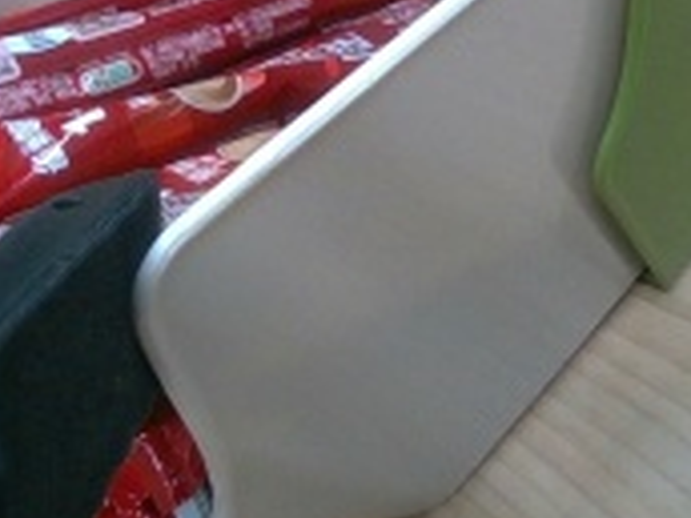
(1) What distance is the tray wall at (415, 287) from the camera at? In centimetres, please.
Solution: 11.1 cm
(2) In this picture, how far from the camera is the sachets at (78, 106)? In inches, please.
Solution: 7.1 in
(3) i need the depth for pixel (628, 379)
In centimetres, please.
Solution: 19.0 cm
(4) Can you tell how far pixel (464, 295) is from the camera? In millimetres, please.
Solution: 127 mm
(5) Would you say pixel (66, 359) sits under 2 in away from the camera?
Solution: No
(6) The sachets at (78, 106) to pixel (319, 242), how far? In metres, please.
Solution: 0.108 m
